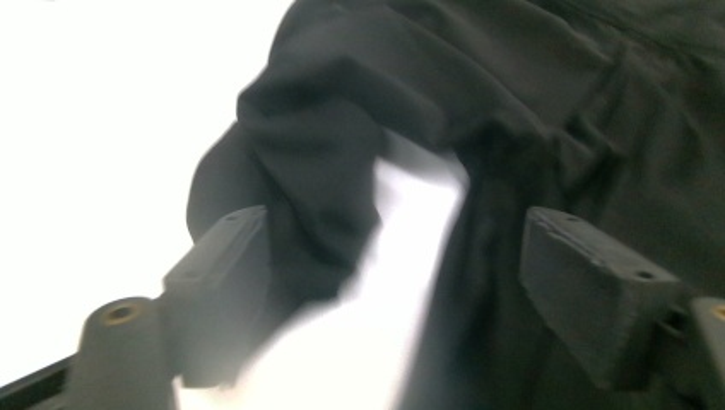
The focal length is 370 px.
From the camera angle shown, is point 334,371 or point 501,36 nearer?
point 334,371

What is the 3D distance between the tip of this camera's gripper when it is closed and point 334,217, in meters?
0.029

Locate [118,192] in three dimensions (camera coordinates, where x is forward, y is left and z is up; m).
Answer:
(0.163, 0.107, 0.006)

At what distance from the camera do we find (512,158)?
160 mm

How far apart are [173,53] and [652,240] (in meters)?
0.252

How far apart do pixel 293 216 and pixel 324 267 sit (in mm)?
23

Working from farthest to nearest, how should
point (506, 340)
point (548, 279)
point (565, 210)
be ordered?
point (565, 210) → point (506, 340) → point (548, 279)

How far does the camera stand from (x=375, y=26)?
18.6 centimetres

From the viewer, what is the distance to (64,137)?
178mm

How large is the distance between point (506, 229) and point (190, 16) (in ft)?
0.719

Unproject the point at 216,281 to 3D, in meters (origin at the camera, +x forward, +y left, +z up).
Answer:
(0.067, 0.026, -0.014)

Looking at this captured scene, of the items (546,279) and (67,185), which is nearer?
(546,279)

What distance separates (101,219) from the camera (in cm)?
15.7

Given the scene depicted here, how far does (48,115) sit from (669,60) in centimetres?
32.9

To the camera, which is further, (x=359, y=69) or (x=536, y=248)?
(x=359, y=69)

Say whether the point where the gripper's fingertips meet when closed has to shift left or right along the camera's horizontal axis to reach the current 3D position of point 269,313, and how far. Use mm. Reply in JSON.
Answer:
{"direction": "left", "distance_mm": 40}

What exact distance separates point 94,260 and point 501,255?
16.1 centimetres

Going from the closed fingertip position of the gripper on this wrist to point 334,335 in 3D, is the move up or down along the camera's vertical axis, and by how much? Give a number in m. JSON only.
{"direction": "down", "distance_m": 0.039}

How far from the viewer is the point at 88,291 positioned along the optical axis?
0.141 metres

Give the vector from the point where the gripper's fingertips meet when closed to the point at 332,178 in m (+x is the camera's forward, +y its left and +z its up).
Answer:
(0.031, 0.020, 0.019)

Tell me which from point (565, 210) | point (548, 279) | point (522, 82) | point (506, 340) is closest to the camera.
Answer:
point (548, 279)

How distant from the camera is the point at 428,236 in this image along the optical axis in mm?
152

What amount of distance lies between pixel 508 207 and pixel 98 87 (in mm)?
214

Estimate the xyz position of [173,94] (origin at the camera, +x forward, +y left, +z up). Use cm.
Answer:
(19.2, 9.8, 5.8)

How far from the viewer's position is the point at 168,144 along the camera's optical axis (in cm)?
17.6

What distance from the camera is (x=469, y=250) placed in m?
0.146

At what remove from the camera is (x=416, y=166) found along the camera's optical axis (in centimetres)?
16.8
